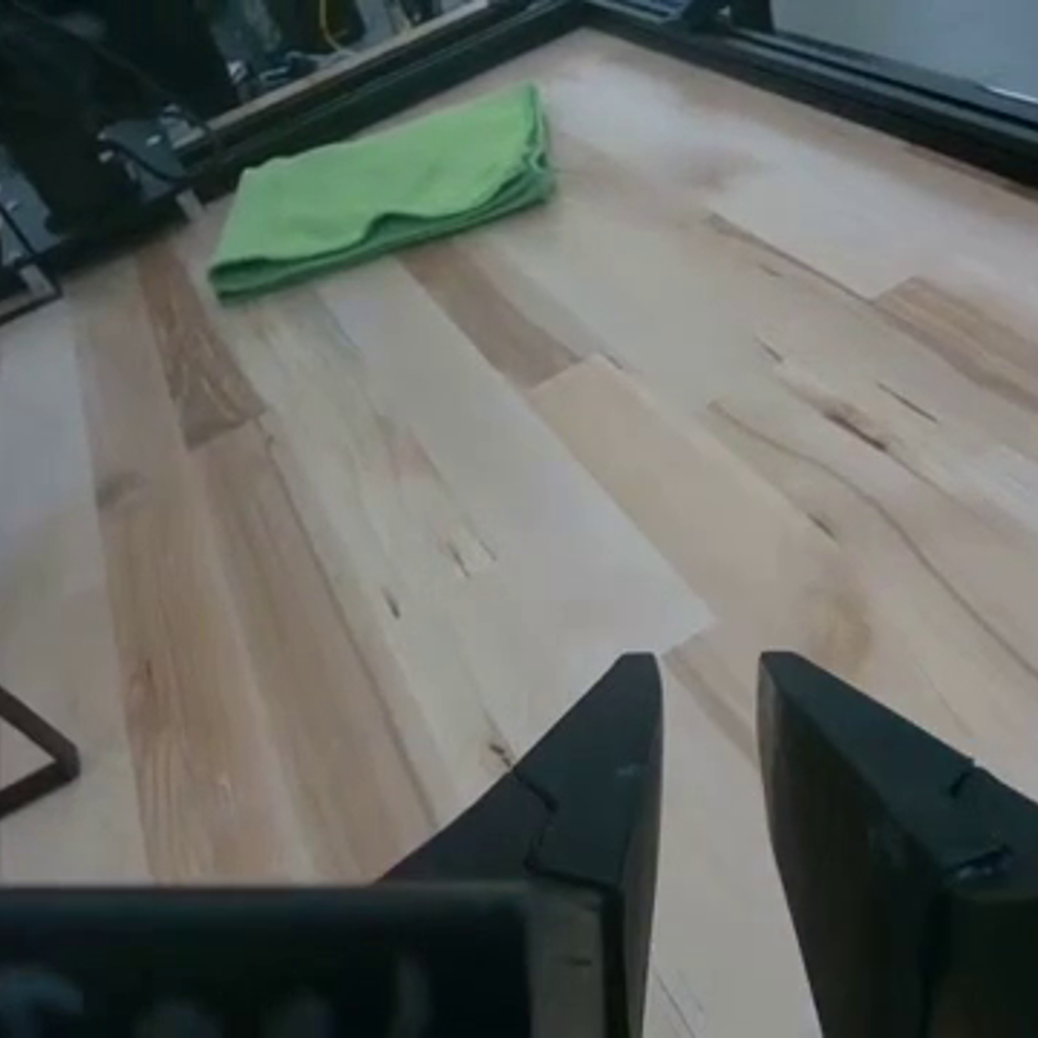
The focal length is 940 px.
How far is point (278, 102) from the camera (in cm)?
68.5
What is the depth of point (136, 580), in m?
0.36
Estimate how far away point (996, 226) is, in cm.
37.6
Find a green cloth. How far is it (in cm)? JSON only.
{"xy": [367, 197], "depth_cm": 52.9}
